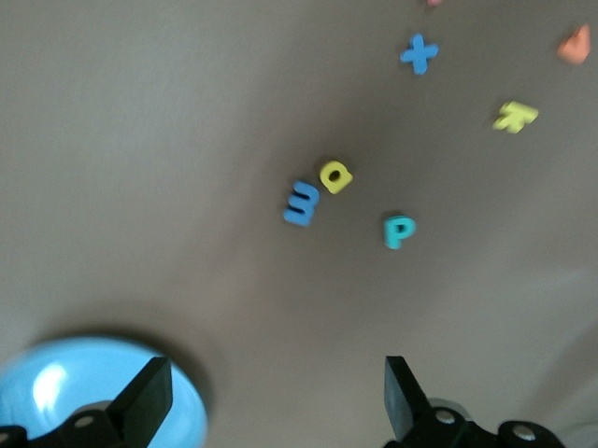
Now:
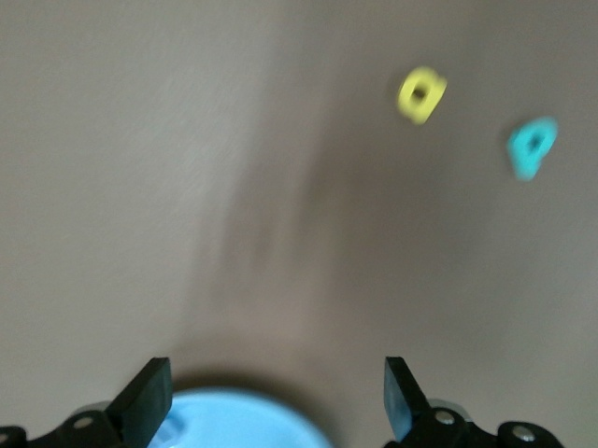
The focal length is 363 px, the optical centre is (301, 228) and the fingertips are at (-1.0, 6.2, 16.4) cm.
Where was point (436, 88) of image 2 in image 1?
[346, 177]
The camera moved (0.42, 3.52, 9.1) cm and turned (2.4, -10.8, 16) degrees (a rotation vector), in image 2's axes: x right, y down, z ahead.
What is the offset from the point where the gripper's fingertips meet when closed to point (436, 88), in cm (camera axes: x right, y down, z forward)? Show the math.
Match in image 1: (346, 177)
Lens distortion: small
With the camera's turn undone = (346, 177) rotated by (-2.4, 10.8, -16) degrees = (402, 170)
Parallax in y = 170 - 88 = 82 px
Pixels from centre = 170 - 228 = -58 px
Depth = (focal length * move down - pixels from centre * move ahead) / parallax = (363 * 3.52 - (-58) * 9.1) / 82 = (1277.76 - (-527.8)) / 82 = 1805.56 / 82 = 22.0 cm
Right of the camera = (x - centre x) * depth / focal length = (436 - 301) * 22.0 / 363 = 8.2 cm
Down from the camera = (y - centre y) * depth / focal length = (88 - 228) * 22.0 / 363 = -8.5 cm
From the fingertips = (right, down, depth) - fingertips = (8.2, -8.5, 22.0) - (-1.0, 6.2, 16.4) = (9.2, -14.7, 5.6) cm
Between the fingers? no
